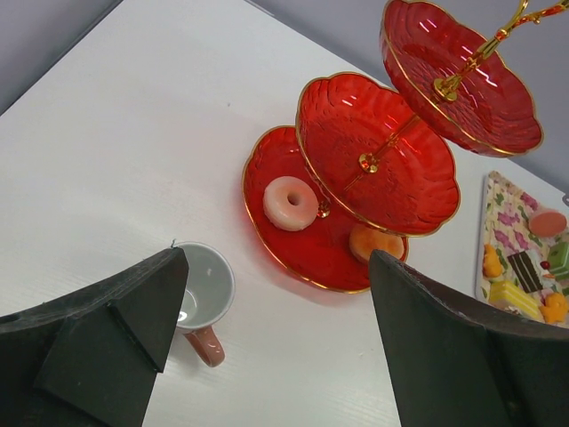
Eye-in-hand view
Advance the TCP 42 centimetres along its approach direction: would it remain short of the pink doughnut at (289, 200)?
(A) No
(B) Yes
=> (A) No
